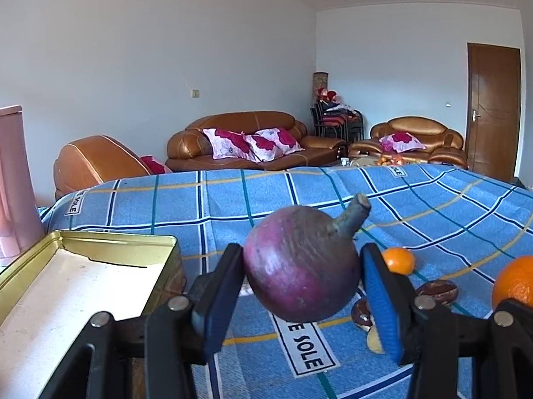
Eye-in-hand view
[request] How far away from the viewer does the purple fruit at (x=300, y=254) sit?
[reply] 10 centimeters
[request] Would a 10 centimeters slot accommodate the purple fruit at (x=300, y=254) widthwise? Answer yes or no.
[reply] yes
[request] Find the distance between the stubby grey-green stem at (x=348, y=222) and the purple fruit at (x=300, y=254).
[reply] 2 centimeters
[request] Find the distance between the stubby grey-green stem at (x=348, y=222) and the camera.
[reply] 10 centimeters
